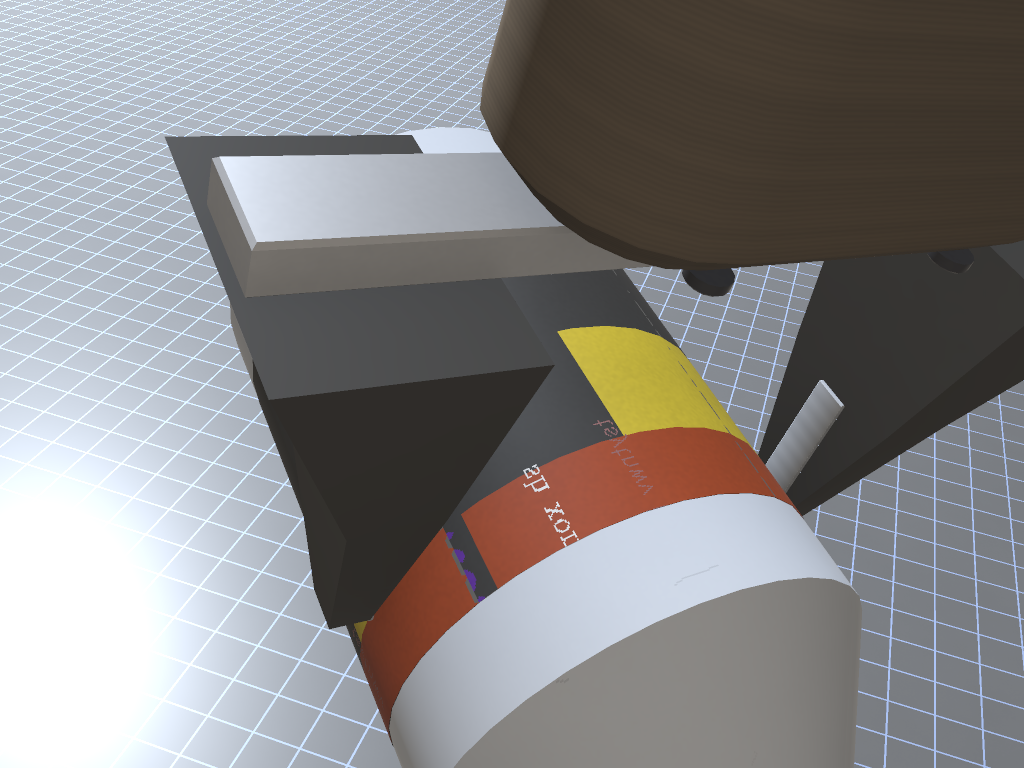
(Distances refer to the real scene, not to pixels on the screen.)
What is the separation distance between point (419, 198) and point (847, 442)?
89mm

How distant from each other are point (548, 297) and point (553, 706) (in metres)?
0.06

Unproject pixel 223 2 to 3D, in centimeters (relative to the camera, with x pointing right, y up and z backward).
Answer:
(-32.7, 43.2, -126.1)

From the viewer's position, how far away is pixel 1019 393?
28.76 inches

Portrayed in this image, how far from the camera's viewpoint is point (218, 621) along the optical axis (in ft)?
1.61

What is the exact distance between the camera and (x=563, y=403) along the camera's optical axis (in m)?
0.15

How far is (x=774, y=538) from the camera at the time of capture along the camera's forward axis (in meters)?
0.14

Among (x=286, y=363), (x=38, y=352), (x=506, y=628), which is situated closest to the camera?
(x=286, y=363)

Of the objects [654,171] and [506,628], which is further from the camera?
[506,628]

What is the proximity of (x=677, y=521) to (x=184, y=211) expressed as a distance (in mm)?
744

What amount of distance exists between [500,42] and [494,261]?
0.066 ft

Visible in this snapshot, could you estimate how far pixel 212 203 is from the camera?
100 mm

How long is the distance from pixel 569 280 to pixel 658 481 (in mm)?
39

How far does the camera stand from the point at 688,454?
147 millimetres

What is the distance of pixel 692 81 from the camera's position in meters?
0.09

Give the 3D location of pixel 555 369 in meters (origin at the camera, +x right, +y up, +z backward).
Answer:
(0.006, 0.002, -0.152)

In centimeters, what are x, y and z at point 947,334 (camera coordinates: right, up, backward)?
(5.7, 0.6, -14.6)

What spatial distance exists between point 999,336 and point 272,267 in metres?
0.09

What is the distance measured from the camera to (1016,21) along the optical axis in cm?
9.2

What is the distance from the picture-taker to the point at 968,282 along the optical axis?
142 millimetres

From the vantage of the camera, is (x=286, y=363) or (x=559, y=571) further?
(x=559, y=571)

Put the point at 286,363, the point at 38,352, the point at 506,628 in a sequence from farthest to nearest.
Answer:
the point at 38,352 > the point at 506,628 > the point at 286,363
